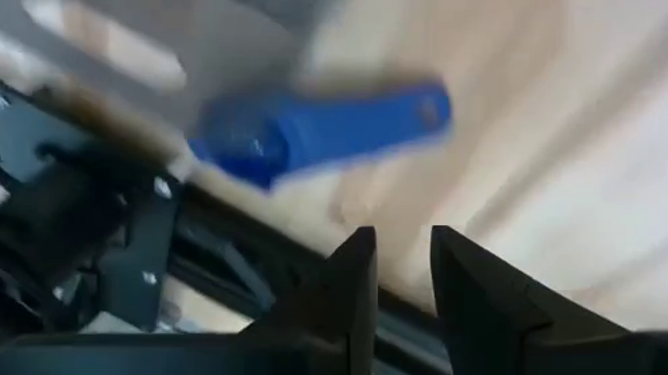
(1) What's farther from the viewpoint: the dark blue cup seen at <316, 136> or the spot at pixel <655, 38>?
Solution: dark blue cup seen at <316, 136>
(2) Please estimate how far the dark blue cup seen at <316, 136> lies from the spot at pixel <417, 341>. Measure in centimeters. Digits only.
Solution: 17.1
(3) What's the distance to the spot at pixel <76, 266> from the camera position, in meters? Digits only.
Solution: 0.264
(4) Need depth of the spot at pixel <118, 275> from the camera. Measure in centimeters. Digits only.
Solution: 35.7
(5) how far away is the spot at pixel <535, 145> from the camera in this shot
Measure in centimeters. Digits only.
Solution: 19.6
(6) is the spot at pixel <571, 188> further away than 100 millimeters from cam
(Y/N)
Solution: Y
